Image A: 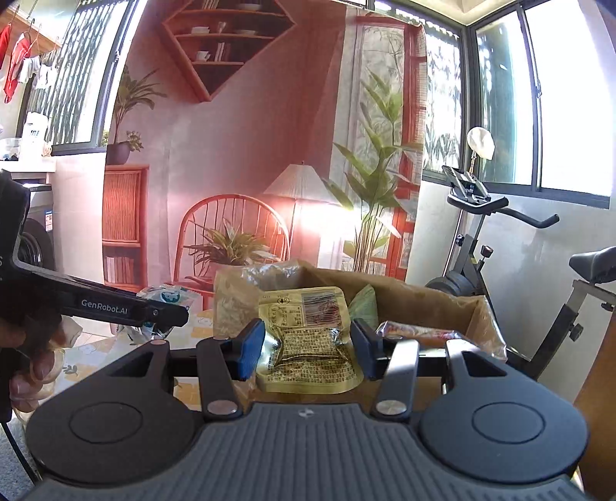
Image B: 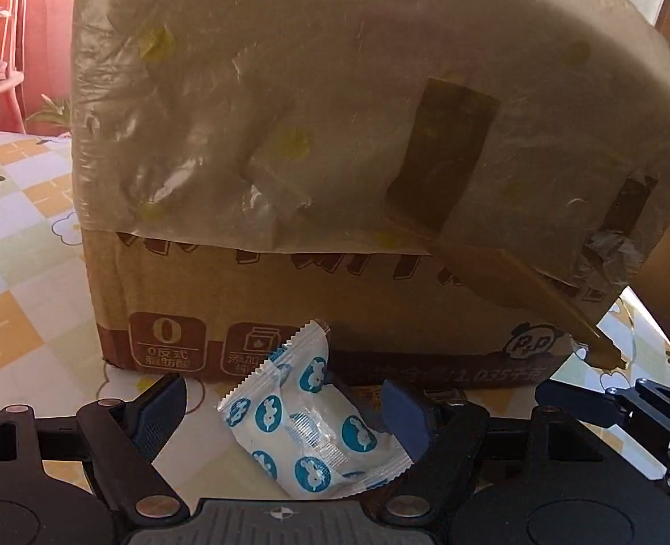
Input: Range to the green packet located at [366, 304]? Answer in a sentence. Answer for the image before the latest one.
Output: I'd estimate 38.9 cm.
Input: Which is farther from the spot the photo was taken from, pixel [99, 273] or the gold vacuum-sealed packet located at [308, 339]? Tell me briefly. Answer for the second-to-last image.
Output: Looks like pixel [99, 273].
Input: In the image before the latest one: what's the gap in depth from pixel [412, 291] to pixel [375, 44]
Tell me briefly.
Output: Around 53.3 cm, I think.
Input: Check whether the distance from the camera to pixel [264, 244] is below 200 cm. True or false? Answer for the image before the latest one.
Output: true
